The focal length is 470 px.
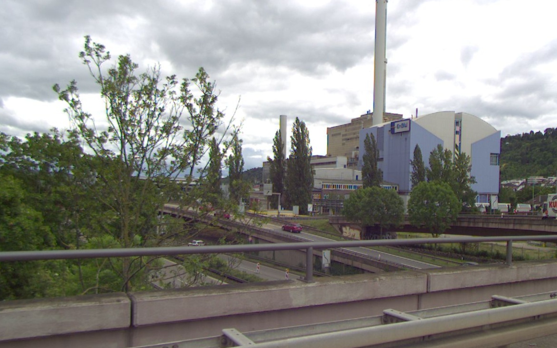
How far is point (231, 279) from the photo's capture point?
2065 inches

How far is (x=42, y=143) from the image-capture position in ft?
107

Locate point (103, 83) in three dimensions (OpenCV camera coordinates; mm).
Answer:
(-4112, -2041, 11392)

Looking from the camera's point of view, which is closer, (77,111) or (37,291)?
(77,111)

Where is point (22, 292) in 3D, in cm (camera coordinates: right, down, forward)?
(-1067, 479, 1980)

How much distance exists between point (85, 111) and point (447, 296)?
8.14 m

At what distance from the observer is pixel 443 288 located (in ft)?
16.8

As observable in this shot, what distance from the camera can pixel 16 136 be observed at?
114 ft

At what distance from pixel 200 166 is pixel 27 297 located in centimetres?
1286

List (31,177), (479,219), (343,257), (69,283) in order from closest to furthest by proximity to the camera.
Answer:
1. (69,283)
2. (31,177)
3. (343,257)
4. (479,219)

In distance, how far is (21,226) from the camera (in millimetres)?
17789

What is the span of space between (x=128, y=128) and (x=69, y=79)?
1.53 m

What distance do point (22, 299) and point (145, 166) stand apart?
1181 centimetres

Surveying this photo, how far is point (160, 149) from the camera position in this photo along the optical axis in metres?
13.3

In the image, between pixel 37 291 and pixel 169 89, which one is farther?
pixel 37 291

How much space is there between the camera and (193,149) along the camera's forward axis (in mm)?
11014

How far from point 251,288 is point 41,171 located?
77.2ft

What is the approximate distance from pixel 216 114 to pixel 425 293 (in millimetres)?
7162

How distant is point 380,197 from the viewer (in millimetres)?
67420

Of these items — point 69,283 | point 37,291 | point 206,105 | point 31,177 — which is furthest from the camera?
point 31,177

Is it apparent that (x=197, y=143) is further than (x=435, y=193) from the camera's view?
No

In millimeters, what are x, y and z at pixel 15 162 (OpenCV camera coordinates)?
(-18502, -694, 34037)

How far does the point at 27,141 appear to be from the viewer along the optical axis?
107ft
